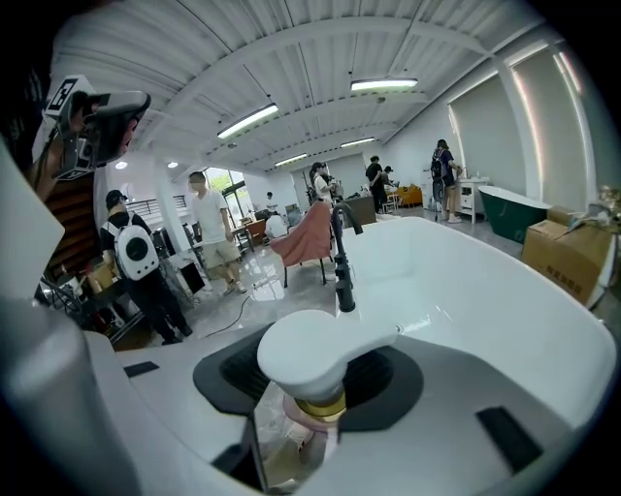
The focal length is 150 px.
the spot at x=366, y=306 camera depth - 1032 millimetres
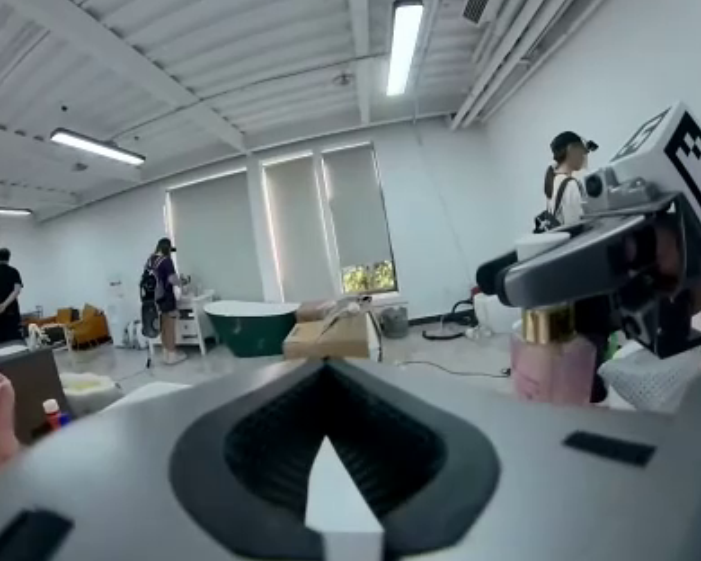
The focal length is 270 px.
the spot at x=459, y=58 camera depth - 2135 millimetres
